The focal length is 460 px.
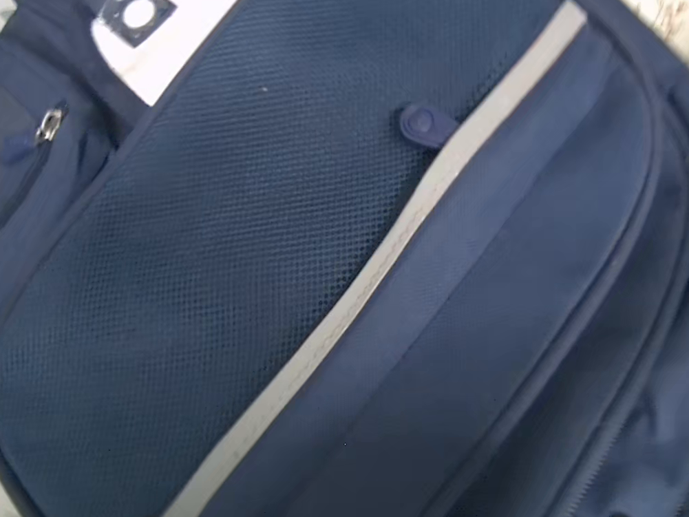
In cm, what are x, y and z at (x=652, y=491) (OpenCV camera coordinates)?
(10.5, 7.4, 14.7)

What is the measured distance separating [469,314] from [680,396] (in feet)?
0.280

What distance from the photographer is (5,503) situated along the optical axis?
309 mm

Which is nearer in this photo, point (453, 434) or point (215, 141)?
point (453, 434)

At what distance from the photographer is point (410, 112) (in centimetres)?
15.2

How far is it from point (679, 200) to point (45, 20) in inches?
11.34

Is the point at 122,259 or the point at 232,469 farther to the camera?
the point at 122,259

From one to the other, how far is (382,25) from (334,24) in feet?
0.059

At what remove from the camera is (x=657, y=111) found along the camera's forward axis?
0.448 feet

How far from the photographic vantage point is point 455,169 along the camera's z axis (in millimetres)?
141

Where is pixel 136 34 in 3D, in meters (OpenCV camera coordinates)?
(-0.085, -0.086, 0.202)

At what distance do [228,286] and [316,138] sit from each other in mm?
56

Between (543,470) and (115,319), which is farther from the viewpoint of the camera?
(115,319)

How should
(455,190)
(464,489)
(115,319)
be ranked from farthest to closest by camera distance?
(115,319), (455,190), (464,489)

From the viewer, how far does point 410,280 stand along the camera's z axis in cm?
13.6

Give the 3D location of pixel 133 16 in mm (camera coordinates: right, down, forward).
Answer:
(-88, -95, 207)

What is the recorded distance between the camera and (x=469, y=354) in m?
0.127

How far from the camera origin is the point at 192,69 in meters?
0.182

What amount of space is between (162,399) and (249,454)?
0.037 meters

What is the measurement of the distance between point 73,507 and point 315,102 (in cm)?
14.7

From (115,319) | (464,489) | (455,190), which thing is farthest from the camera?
(115,319)

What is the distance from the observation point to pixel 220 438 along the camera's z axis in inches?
5.56

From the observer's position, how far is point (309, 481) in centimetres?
12.9
